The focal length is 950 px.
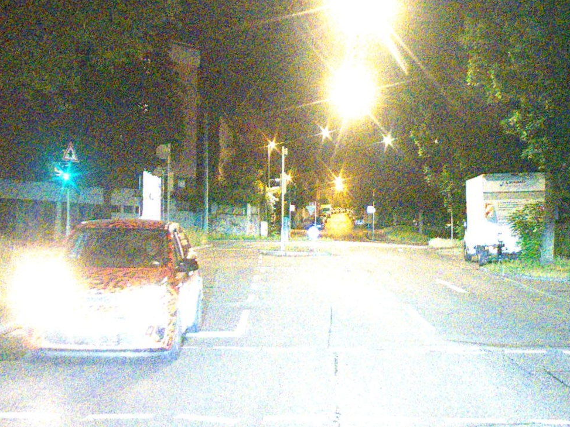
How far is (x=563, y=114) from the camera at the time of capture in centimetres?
2561

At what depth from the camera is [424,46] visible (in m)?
42.1

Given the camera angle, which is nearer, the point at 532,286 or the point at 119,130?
the point at 532,286

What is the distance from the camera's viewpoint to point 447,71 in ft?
154

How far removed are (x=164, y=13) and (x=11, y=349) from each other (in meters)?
12.5

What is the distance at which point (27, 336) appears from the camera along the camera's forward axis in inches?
493

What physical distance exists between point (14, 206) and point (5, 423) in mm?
57348

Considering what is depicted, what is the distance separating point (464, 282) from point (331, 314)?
955 centimetres

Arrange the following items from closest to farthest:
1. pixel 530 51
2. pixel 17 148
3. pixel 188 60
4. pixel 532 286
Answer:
pixel 532 286, pixel 530 51, pixel 17 148, pixel 188 60

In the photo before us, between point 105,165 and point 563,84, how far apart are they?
1139 inches

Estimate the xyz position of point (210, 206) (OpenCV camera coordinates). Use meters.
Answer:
(-5.42, -0.49, 70.22)

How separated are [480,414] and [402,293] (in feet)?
41.9

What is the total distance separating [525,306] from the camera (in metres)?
17.3

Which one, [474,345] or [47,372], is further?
[474,345]

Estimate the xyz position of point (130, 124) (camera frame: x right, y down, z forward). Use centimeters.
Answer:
(-785, -436, 4936)

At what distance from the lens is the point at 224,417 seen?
7421 mm

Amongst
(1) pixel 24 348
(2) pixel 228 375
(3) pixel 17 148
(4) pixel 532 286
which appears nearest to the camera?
(2) pixel 228 375

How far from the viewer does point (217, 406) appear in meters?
7.87

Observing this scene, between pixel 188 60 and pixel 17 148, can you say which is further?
pixel 188 60

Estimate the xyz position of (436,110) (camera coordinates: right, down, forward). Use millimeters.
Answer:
(6943, -4502, 43123)

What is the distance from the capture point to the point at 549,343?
468 inches

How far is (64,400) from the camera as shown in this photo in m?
8.13

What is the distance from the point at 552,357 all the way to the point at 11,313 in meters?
7.97
